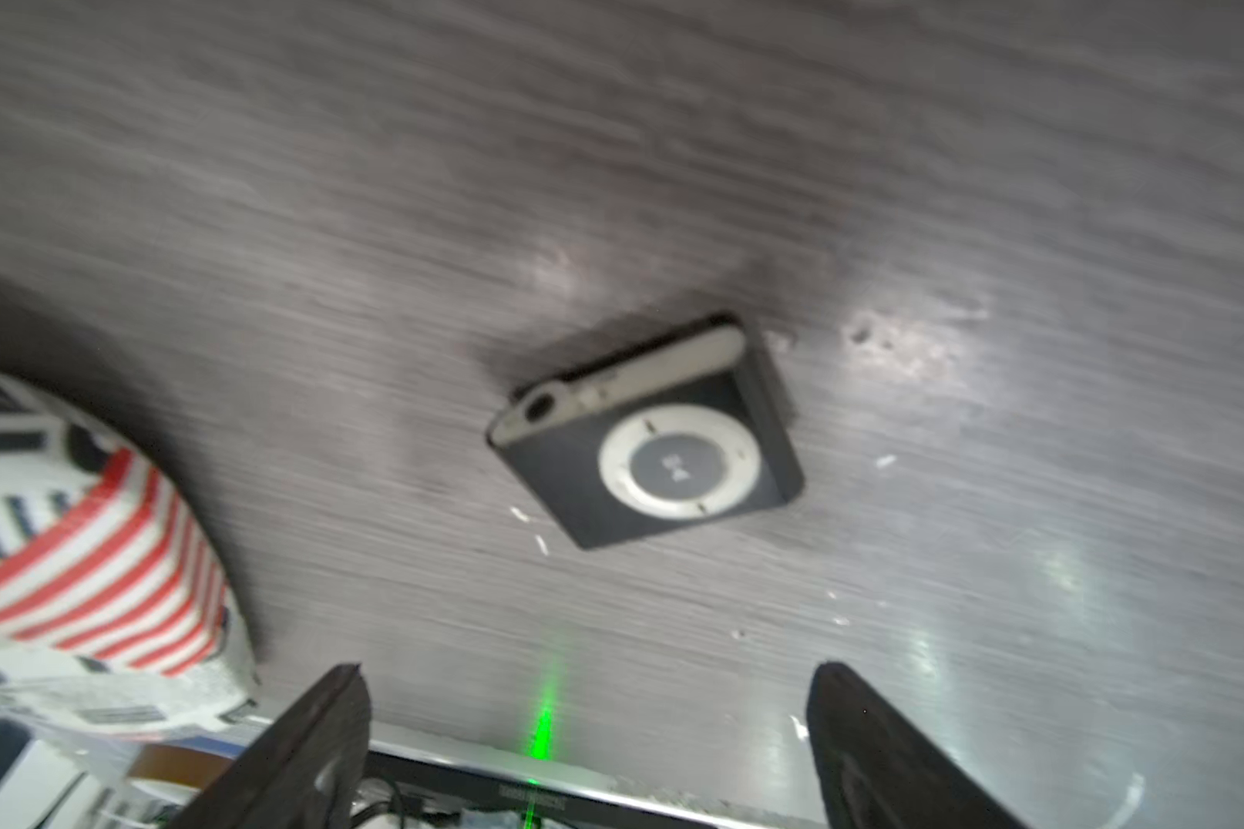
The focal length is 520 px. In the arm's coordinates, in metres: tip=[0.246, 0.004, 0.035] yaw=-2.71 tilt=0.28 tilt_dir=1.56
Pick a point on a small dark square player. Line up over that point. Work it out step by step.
Small dark square player: pixel (657, 441)
Where the gripper would land: (592, 569)
Gap right in the image ≈ 0.009 m
Gap up in the image ≈ 0.051 m
Image right, in the arm's axes = (cos(yaw), sin(yaw)) = (cos(-2.71), sin(-2.71)) = (-0.908, -0.418)
Image up, in the arm's axes = (-sin(yaw), cos(yaw)) = (0.418, -0.908)
Move = gap right × image right + gap up × image up = 0.009 × (-0.908, -0.418) + 0.051 × (0.418, -0.908) = (0.013, -0.050) m
Goal = tip + move = (0.246, 0.004) + (0.013, -0.050) = (0.259, -0.046) m
Distance to move = √(0.013² + (-0.050)²) = 0.052 m
Lined up before moving (within 0.02 m)? 0.052 ≥ 0.02, so no
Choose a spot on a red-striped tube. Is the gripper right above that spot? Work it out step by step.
Red-striped tube: pixel (25, 537)
Where the gripper would land: (592, 569)
Gap right in the image ≈ -0.095 m
Gap up in the image ≈ 0.028 m
Image right, in the arm's axes = (cos(yaw), sin(yaw)) = (cos(-2.71), sin(-2.71)) = (-0.908, -0.418)
Image up, in the arm's axes = (-sin(yaw), cos(yaw)) = (0.418, -0.908)
Move = gap right × image right + gap up × image up = -0.095 × (-0.908, -0.418) + 0.028 × (0.418, -0.908) = (0.098, 0.014) m
Goal = tip + move = (0.246, 0.004) + (0.098, 0.014) = (0.344, 0.018) m
Distance to move = √(0.098² + 0.014²) = 0.099 m
Lined up (within 0.02 m)? 0.099 ≥ 0.02, so no
